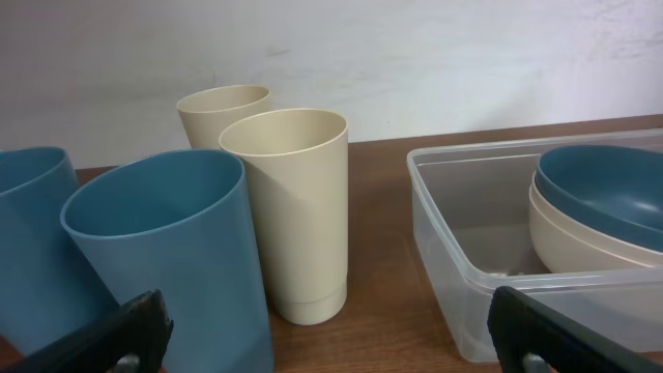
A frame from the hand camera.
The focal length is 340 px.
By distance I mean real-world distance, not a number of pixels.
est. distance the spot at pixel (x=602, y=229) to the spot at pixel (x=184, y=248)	0.28 m
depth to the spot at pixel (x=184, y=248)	0.15 m
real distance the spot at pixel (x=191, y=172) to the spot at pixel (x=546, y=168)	0.31 m
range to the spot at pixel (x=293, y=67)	0.56 m
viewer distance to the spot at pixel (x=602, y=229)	0.24 m
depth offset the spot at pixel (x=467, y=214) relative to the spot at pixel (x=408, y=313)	0.08 m
